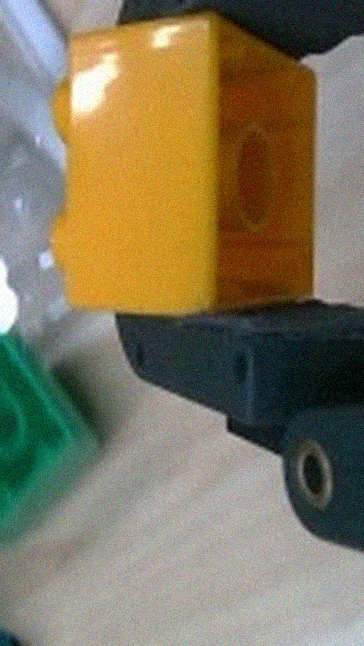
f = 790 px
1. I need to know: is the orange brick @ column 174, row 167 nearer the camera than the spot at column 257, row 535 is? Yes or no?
yes
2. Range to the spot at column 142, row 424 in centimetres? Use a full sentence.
Looking through the camera, the spot at column 142, row 424 is about 18.3 centimetres away.
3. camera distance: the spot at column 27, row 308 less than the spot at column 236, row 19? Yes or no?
no
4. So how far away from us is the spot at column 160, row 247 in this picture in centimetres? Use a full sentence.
From the viewpoint of this photo, the spot at column 160, row 247 is 7.9 centimetres away.
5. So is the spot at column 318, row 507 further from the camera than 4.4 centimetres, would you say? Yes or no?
yes
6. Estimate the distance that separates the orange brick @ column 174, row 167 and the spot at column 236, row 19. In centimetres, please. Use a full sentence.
The orange brick @ column 174, row 167 and the spot at column 236, row 19 are 1.8 centimetres apart.
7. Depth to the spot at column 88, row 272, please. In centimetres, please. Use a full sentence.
The depth of the spot at column 88, row 272 is 8.3 centimetres.
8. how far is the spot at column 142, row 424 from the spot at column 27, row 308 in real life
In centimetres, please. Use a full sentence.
The estimated distance from the spot at column 142, row 424 to the spot at column 27, row 308 is 4.4 centimetres.
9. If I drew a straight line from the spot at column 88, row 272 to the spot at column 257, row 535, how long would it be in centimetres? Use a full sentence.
The actual distance between the spot at column 88, row 272 and the spot at column 257, row 535 is close to 10.2 centimetres.
